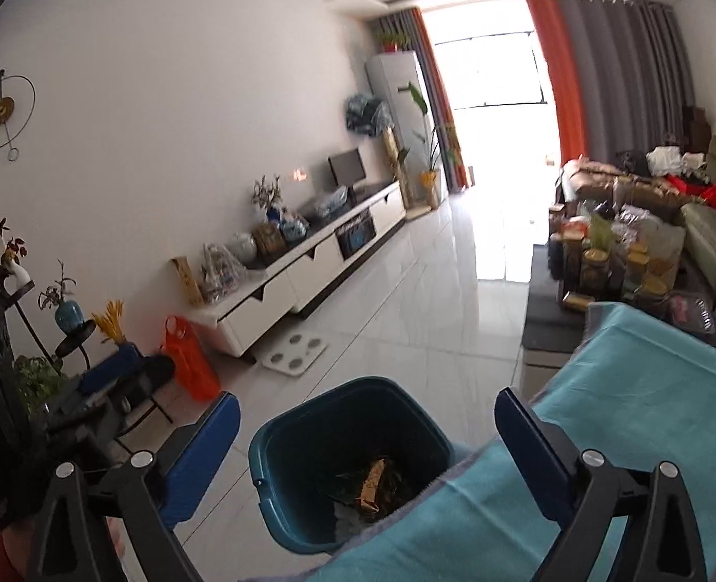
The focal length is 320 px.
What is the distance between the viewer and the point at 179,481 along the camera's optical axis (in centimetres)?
6.3

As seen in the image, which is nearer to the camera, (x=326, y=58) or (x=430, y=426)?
(x=430, y=426)

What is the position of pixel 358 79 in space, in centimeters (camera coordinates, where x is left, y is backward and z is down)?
(1.0, -271.2, -218.0)

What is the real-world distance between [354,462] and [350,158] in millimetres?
2584

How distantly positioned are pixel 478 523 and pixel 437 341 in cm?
126.7

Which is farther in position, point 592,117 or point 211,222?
point 592,117

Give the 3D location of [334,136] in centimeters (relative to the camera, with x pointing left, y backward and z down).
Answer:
(21.0, -250.5, -134.1)

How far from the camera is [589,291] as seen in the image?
75.5 centimetres

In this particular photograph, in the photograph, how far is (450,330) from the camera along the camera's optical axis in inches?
56.14

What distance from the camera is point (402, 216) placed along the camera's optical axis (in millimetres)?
2803

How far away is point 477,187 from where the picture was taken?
11.080 ft

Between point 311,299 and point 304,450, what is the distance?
1.498 m

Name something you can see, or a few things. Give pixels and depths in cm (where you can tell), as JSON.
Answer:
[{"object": "bin", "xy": [292, 465], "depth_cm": 35.7}, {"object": "teal cloth", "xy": [646, 424]}, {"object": "golden wrapper", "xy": [374, 480], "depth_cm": 37.5}]

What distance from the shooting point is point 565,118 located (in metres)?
2.317

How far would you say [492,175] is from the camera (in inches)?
131.50

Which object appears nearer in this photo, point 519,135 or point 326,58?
point 326,58

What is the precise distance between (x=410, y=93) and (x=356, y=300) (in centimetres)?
225.8

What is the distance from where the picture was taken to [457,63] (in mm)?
2759
